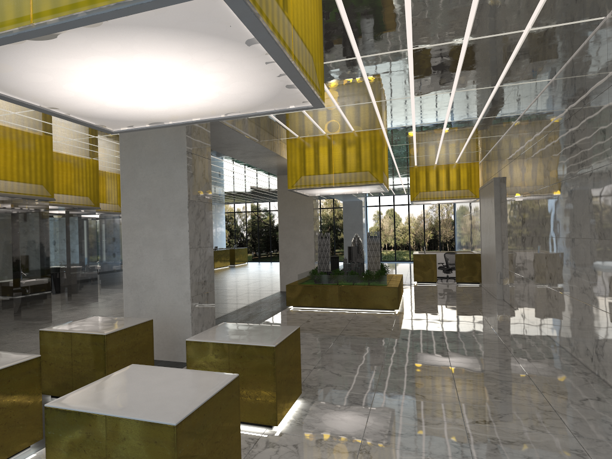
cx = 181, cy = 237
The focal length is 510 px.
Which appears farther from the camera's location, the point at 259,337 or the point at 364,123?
the point at 364,123

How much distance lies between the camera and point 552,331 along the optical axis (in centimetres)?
1195

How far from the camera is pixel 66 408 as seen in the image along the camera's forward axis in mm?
4372

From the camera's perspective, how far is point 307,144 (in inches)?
679

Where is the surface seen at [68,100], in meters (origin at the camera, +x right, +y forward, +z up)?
(-1.26, 5.68, 1.53)

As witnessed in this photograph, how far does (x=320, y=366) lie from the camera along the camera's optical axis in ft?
32.8

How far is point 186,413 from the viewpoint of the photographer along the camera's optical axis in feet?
13.7

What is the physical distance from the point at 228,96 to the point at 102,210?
1908 cm

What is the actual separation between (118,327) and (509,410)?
5.92m

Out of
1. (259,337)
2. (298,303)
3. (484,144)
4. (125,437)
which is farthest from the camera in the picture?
(484,144)

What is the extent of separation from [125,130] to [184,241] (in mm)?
3771

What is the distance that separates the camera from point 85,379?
7.91 metres

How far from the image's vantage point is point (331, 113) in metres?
14.0

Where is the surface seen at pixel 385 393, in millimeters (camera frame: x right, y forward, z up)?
(3264, 8219, -2518)

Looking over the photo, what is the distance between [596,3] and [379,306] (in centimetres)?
1077

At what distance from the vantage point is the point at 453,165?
82.0 feet

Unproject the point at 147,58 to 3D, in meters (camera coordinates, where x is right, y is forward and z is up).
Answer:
(-0.29, 4.43, 1.55)

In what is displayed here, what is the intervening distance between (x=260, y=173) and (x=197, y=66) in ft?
74.2

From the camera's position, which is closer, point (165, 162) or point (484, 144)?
point (165, 162)

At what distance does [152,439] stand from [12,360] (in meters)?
2.79

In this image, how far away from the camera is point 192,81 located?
16.8 feet

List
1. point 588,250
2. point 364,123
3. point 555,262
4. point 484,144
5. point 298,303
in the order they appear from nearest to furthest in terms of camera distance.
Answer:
1. point 588,250
2. point 555,262
3. point 364,123
4. point 298,303
5. point 484,144

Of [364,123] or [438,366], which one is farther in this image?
[364,123]
